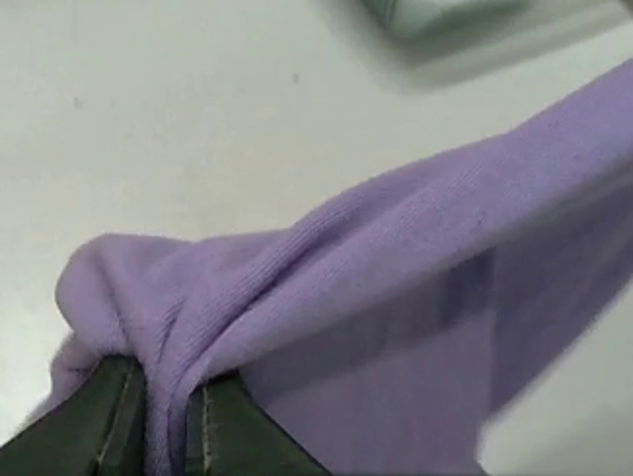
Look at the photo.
How far back from the lens is pixel (168, 400) (millimeters)?
Answer:
114 millimeters
Which one is closer up, pixel (176, 342) or pixel (203, 227)?
Answer:
Pixel (176, 342)
How far from the camera would you say pixel (215, 86) is (millimeters)?
Answer:
707 millimeters
Distance between pixel (374, 141) and pixel (203, 227) please
(Unit: millimeters)
Answer:
186 millimeters
hey which is further back, pixel (548, 16) or pixel (374, 141)
Answer:
Pixel (548, 16)
How far does pixel (96, 469) lie from the point of view of this shot (millimeters)?
Answer:
81 millimeters
What's the spatial distance between pixel (96, 469) and pixel (168, 400) (millimeters)?
Answer:
33 millimeters
